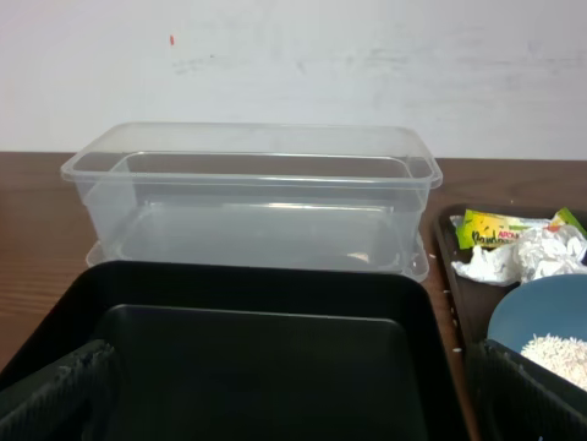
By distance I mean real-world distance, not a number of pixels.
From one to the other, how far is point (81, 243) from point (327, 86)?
0.379 meters

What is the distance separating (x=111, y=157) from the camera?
400 millimetres

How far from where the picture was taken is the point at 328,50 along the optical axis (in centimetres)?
54.3

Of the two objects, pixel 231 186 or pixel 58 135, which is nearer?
pixel 231 186

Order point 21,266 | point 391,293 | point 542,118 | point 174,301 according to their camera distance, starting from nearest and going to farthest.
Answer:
point 391,293 → point 174,301 → point 21,266 → point 542,118

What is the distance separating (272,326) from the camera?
32.1 cm

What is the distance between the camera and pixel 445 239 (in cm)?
41.8

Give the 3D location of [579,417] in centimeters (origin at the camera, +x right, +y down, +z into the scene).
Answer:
(4.2, 2.9, 5.8)

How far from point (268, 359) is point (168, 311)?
100mm

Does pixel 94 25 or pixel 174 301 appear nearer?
pixel 174 301

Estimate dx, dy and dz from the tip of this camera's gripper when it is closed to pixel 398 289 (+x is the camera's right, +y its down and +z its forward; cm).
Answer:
(8.3, 2.0, 21.5)

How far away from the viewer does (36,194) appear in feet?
1.712

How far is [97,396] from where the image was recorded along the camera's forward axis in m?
0.088

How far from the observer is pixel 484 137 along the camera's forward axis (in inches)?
23.49

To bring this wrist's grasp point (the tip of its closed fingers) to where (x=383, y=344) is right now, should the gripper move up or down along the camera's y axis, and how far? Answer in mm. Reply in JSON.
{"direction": "down", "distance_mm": 61}

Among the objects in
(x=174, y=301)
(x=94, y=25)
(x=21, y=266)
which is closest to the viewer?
(x=174, y=301)

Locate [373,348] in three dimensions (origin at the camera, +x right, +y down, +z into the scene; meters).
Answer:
(0.061, 0.097, 0.300)

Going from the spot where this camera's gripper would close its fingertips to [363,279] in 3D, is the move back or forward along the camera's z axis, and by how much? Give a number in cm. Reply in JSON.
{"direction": "forward", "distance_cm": 21.6}

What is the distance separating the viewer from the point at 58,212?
0.481m

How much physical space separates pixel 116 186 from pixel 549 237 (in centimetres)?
40.1

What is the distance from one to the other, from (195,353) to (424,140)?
466 mm

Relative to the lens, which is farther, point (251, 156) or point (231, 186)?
point (251, 156)

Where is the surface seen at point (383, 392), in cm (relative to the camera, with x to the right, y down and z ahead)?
(6.1, 11.6, 26.8)

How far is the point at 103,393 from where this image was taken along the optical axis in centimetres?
9.1

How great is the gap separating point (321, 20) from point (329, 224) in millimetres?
314

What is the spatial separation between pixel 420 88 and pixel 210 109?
30.6 cm

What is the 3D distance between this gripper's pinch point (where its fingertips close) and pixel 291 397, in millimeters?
191
